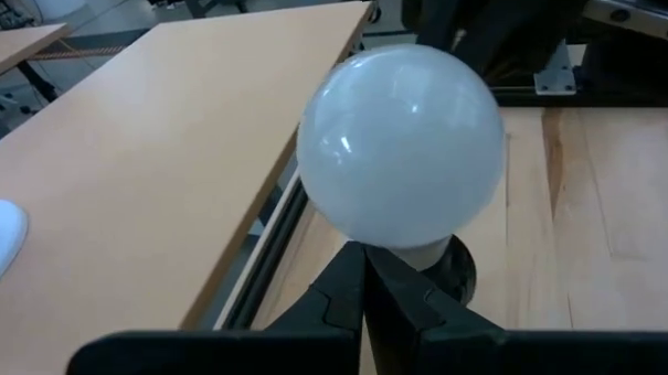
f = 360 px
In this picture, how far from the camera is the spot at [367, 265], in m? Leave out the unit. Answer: 0.088
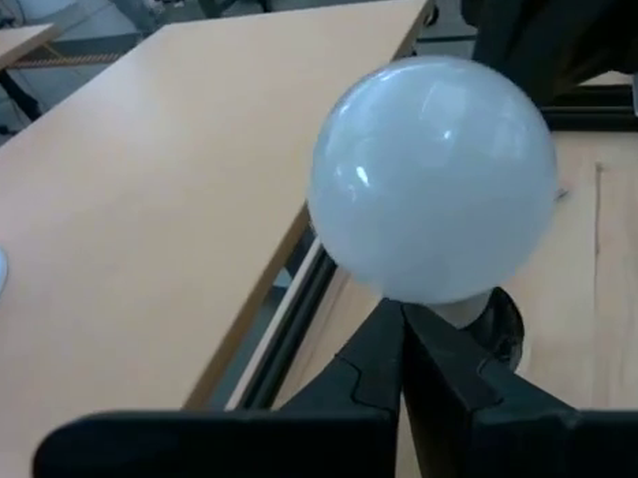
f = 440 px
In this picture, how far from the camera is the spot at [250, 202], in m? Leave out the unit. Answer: 0.570
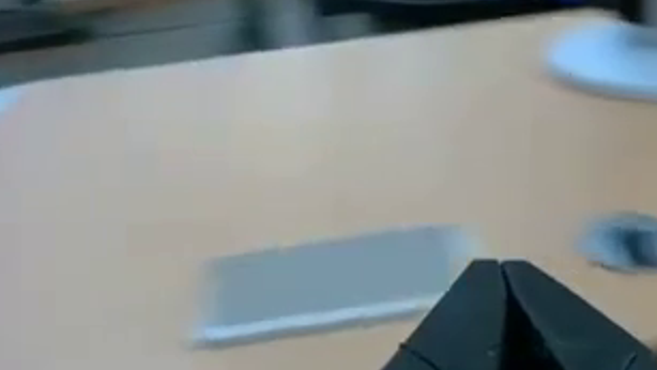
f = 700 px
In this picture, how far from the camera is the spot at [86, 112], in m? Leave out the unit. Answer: 0.880
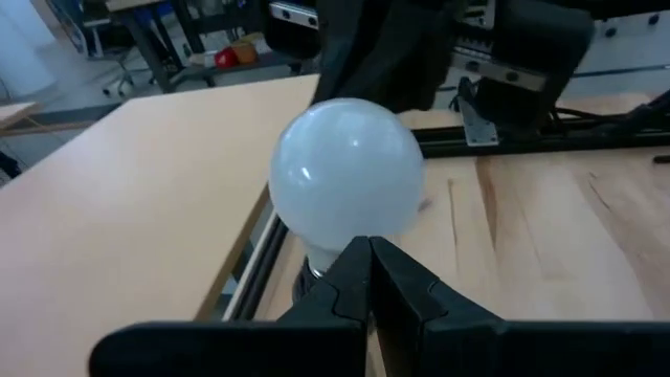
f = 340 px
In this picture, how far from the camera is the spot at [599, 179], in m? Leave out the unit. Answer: 0.473
